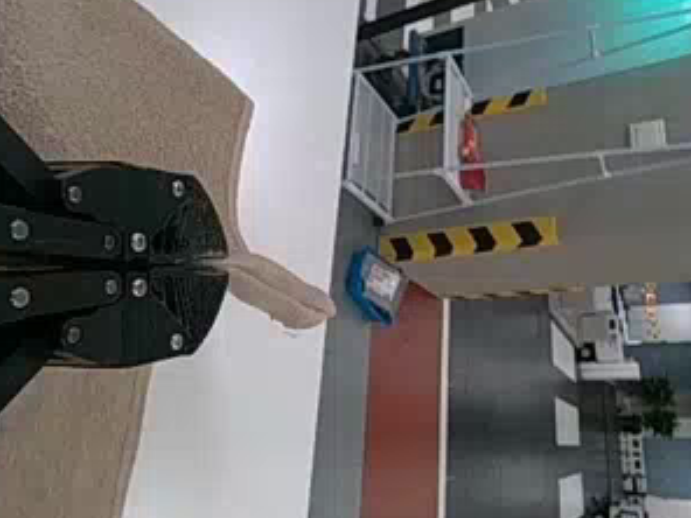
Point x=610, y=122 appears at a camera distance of 1.93 m.
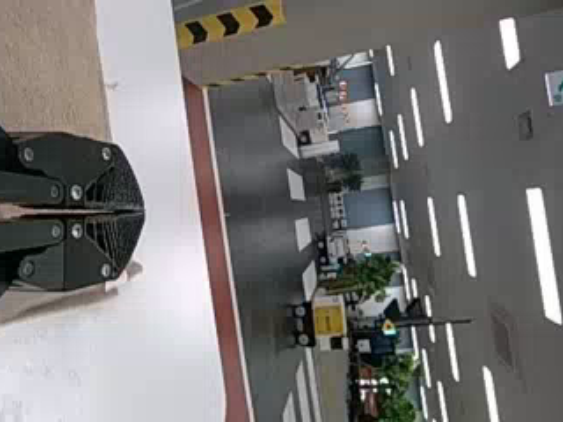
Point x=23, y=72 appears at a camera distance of 0.25 m.
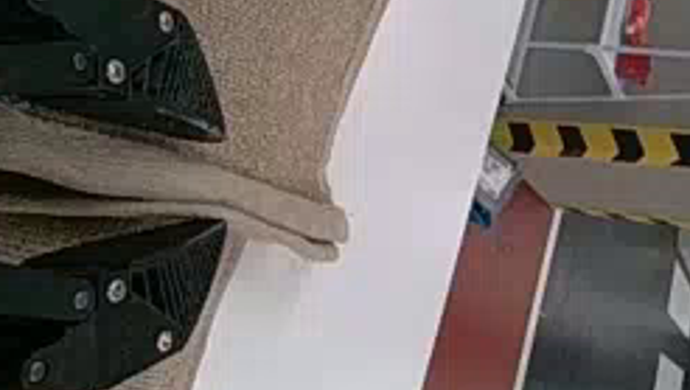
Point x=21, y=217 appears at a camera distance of 0.19 m.
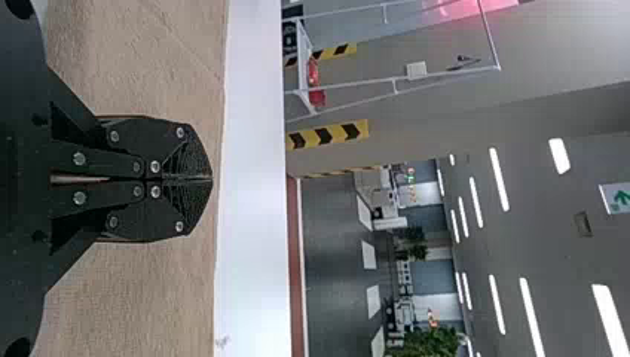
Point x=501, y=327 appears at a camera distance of 7.11 m.
